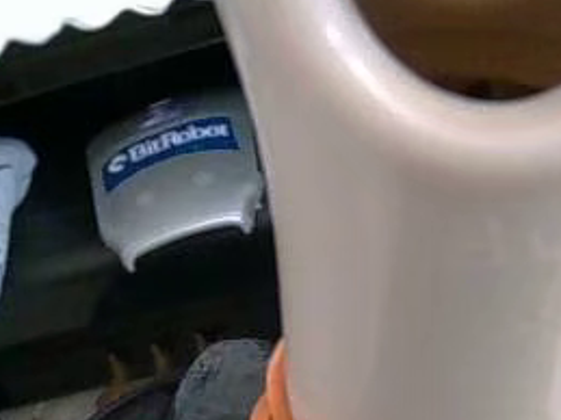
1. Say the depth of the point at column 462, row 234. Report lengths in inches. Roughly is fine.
3 in, roughly.
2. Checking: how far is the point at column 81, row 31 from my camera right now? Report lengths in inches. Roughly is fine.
Close to 33 in.
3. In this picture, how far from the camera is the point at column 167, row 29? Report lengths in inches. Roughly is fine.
Somewhere near 33 in.
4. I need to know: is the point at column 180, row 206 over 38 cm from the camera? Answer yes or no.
yes
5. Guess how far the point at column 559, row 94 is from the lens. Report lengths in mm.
Approximately 65 mm.
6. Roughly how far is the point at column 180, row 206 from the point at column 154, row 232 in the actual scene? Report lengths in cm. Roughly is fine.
About 3 cm, straight-line.
